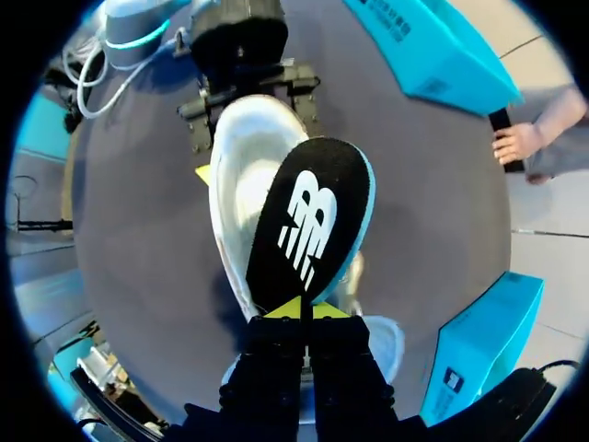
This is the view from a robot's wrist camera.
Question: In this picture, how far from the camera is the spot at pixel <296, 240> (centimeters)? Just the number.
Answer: 10.6

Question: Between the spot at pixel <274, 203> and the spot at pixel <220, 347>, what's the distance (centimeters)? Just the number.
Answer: 21.9

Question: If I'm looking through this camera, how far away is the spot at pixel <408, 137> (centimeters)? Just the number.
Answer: 23.3

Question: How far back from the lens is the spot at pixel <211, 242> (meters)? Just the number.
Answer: 0.201

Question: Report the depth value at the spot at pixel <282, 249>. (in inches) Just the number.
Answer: 4.4

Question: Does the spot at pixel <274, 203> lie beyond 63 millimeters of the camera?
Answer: Yes.

